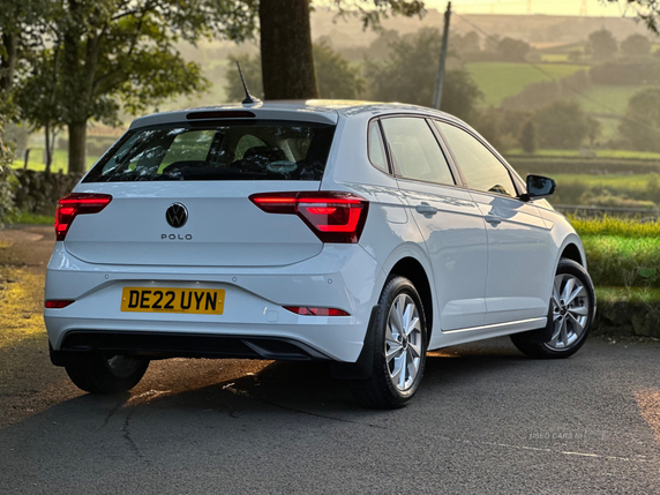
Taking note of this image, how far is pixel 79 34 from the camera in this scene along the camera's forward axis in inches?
1251

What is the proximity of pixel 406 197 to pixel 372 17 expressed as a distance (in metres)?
14.3

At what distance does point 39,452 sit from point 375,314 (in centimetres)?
189

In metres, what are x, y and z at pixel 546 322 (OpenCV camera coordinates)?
(1.69, 0.58, 7.94)

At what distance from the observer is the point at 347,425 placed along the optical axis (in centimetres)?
563

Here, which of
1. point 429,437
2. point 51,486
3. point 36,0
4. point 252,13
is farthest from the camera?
point 252,13

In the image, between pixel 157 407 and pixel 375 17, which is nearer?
pixel 157 407

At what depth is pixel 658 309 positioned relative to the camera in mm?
9267

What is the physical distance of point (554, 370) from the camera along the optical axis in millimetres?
7513

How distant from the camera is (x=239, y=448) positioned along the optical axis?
510cm

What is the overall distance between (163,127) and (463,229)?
6.67ft

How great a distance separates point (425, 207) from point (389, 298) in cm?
78

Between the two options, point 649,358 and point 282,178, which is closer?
point 282,178

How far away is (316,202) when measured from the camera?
17.5ft

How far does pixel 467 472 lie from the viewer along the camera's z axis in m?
4.69

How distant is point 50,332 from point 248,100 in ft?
6.03

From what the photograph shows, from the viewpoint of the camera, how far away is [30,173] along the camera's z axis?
104 ft

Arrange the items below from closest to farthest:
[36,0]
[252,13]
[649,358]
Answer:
[649,358]
[36,0]
[252,13]

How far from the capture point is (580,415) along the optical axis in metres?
5.90

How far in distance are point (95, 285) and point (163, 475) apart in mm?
1441

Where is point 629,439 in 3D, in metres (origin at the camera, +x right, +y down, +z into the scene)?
(1.58, 1.01, 5.37)

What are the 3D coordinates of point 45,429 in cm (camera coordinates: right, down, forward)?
(-154, 99, 551)

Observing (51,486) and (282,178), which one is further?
(282,178)
